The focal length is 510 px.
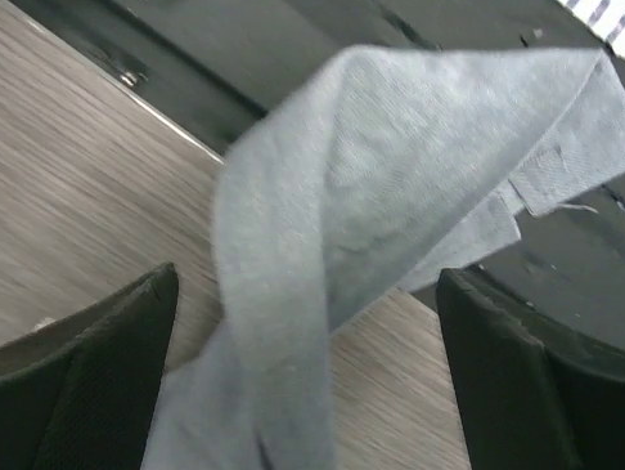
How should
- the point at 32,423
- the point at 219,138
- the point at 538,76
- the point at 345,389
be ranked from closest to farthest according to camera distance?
1. the point at 32,423
2. the point at 538,76
3. the point at 219,138
4. the point at 345,389

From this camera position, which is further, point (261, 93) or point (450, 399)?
point (450, 399)

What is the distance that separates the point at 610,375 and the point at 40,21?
204 millimetres

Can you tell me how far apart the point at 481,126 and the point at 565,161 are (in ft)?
0.14

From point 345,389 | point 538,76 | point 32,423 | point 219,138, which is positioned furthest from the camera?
point 345,389

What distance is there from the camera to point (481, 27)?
0.630ft

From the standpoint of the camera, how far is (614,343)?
8.84 inches

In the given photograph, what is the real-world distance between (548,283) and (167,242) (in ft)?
0.53

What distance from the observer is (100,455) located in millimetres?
98

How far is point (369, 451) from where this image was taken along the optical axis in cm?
22.4

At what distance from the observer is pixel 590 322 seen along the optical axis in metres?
0.22

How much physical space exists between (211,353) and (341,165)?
0.312ft

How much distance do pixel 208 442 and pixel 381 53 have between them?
168mm

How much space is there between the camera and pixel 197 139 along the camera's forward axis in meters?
0.20

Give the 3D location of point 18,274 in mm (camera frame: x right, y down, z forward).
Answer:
(-115, 15, 199)

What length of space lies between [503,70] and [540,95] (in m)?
0.02

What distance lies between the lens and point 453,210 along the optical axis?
0.602 feet

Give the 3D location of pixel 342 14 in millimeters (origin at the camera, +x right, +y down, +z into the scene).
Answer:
(11, -83, 188)

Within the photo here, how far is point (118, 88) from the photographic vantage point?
7.40 inches

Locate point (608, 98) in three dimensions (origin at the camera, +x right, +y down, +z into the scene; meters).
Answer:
(0.108, -0.050, 0.178)

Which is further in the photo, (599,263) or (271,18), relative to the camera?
(599,263)

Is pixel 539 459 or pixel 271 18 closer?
pixel 539 459

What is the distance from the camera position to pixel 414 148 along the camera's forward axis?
6.95 inches
